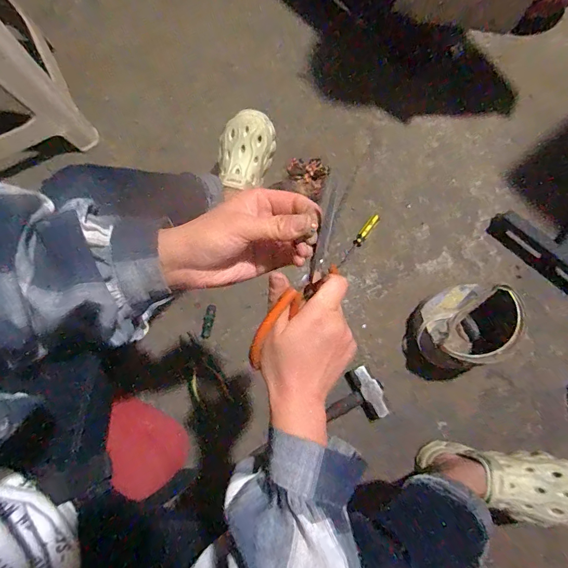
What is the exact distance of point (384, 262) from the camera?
32.43 inches

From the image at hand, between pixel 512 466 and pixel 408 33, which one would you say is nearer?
pixel 512 466

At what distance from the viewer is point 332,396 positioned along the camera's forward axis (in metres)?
0.76

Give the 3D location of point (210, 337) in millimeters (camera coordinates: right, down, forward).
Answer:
(-161, 117, 807)

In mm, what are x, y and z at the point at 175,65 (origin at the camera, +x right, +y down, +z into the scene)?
(-283, -568, 955)

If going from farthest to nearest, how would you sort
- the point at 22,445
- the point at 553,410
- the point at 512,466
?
the point at 553,410 → the point at 512,466 → the point at 22,445

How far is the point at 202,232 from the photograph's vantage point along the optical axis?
29.7 centimetres

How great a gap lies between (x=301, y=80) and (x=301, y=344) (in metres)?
0.82

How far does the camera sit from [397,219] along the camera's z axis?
2.755ft

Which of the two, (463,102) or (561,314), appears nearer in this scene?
(561,314)

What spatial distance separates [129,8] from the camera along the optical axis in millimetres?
1030

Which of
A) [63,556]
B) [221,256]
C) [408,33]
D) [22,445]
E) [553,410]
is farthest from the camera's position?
[408,33]

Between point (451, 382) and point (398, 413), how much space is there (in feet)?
0.41

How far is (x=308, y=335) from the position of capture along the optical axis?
327 mm

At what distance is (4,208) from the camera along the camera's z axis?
0.995 ft

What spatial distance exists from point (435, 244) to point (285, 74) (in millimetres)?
564

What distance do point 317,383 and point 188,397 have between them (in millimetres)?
513

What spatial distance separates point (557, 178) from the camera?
2.614 feet

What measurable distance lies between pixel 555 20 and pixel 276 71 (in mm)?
660

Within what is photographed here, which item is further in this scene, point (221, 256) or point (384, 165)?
point (384, 165)

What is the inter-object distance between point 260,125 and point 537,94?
0.69m

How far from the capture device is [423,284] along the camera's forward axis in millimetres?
803

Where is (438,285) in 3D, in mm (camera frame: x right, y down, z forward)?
(336, 3, 797)
